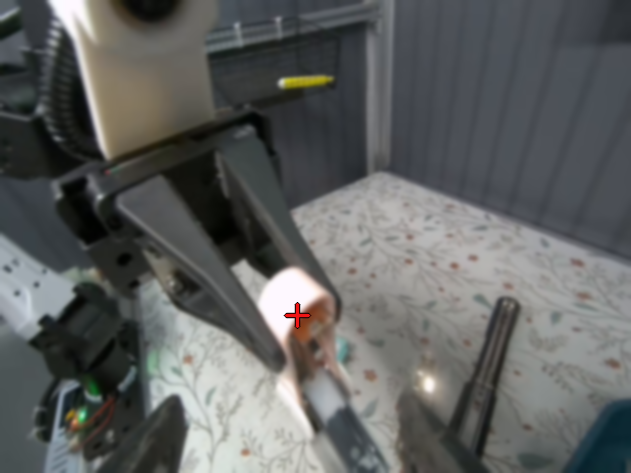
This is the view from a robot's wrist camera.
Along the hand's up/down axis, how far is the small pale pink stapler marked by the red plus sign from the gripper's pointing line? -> 3.3 cm up
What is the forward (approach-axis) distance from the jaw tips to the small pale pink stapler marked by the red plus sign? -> 0.6 cm
